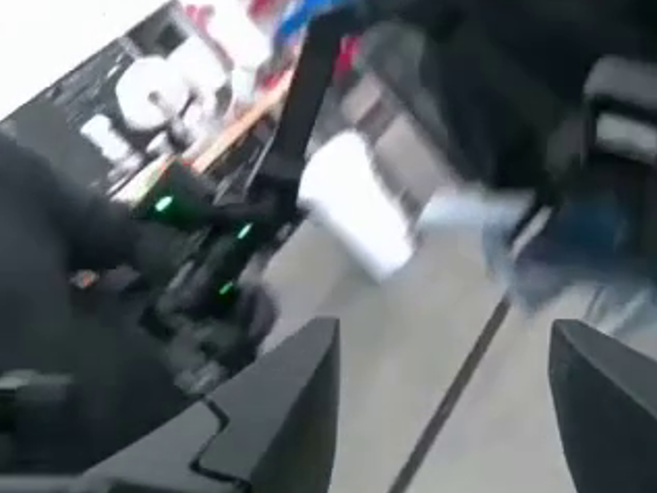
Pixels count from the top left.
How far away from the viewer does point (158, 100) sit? The depth is 287 centimeters.
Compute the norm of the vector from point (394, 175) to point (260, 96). Close to 83 centimeters.
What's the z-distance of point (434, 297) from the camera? Roughly 270 centimeters from the viewpoint.
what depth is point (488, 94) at 114 centimeters from the camera.
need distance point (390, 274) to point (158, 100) Straight line: 127 centimeters.
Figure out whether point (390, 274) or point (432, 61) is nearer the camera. Point (432, 61) sits closer.
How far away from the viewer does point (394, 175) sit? 348 centimeters, roughly.
